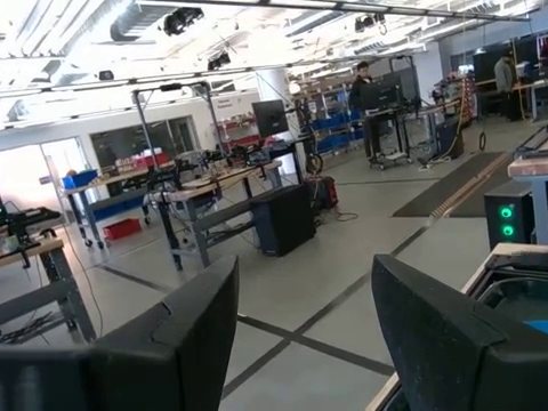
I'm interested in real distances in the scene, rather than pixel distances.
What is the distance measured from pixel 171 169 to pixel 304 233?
4.858 ft

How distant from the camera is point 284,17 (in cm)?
560.2

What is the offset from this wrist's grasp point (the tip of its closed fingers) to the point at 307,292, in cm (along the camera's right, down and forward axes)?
(23.8, 62.6, 261.9)

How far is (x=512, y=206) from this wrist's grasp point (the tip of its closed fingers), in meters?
2.528

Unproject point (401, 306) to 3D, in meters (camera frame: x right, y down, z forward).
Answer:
(0.030, 0.024, 0.086)

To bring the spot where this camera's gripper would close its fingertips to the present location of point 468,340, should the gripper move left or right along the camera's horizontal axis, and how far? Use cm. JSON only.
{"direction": "right", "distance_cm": 2.2}

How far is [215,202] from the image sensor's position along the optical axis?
3.790m

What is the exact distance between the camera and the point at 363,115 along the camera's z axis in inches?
233.05

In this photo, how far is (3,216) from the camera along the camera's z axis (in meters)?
2.733

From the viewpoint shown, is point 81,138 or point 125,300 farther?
point 81,138

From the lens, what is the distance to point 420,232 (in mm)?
3257

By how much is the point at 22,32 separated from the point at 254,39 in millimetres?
3025

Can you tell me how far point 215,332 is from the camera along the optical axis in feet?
0.251

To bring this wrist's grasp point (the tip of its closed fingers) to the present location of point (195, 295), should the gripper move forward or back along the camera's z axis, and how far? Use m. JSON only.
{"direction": "back", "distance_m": 0.032}

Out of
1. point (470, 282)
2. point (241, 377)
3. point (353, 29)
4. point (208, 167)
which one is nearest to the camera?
point (470, 282)

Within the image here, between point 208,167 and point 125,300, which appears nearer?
point 125,300

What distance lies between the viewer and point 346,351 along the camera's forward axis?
197.7cm

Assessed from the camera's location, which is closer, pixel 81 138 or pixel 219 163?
pixel 219 163

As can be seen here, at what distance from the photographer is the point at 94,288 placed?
392.6 centimetres

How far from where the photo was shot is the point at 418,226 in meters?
3.415

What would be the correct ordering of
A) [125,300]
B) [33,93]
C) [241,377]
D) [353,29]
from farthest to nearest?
[353,29] > [33,93] > [125,300] > [241,377]

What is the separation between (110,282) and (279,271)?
197.6 cm

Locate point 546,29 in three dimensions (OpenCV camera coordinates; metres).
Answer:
(4.044, -2.619, 5.428)

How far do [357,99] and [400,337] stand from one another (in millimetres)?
6100

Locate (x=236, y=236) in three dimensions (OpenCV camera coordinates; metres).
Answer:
(-0.441, 0.374, 4.406)

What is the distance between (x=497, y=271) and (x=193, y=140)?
16.768 feet

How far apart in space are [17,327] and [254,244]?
2.205 metres
